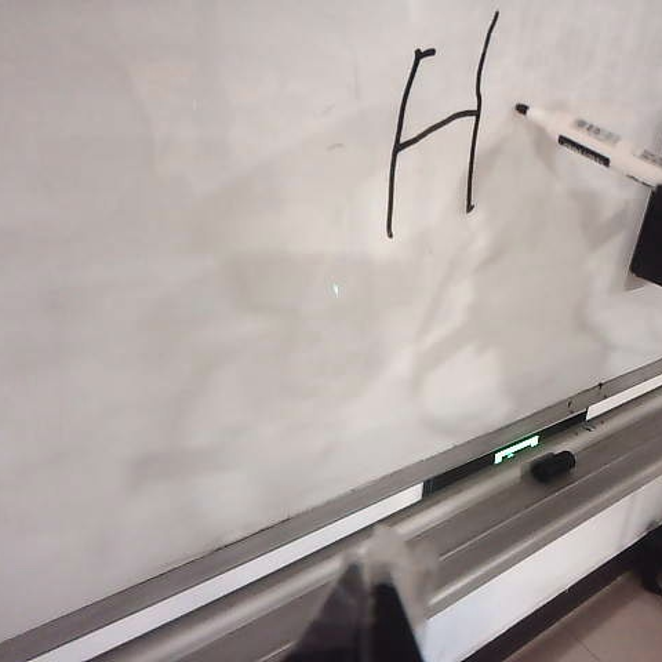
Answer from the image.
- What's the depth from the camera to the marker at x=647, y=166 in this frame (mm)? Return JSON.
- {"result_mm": 283}
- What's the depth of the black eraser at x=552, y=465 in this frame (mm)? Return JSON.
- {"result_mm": 467}
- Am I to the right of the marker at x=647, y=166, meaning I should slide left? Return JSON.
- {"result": false}
